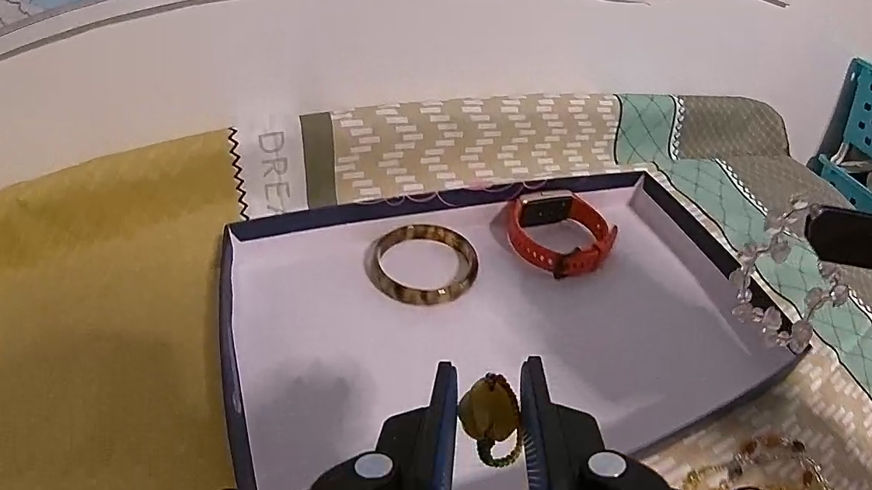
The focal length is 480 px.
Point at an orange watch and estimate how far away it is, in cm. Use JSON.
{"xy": [545, 206], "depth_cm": 31.4}
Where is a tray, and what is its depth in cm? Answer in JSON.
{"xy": [640, 343], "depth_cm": 25.9}
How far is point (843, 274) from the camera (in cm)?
34.4
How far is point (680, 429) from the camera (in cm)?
18.7
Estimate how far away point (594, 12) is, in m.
0.378
